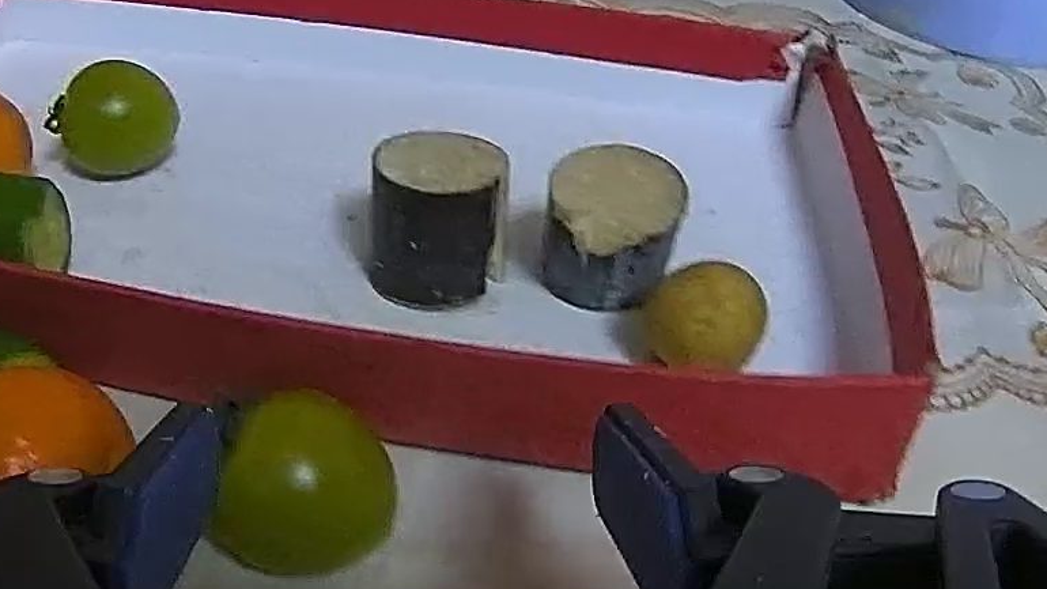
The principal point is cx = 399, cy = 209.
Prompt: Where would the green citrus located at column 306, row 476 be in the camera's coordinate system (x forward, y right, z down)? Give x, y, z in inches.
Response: (6.7, -0.7, 2.0)

